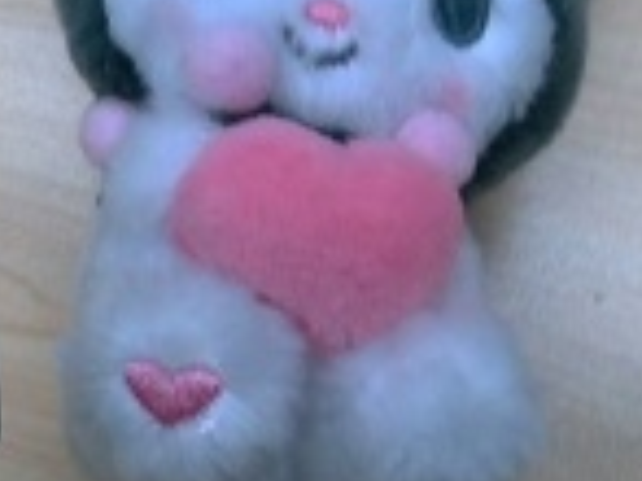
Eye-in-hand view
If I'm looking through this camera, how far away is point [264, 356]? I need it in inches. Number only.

3.7

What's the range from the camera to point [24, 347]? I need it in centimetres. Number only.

14.5

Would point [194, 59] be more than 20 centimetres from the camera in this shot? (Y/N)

N

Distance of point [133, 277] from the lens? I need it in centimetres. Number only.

9.7

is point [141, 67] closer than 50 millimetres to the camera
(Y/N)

N

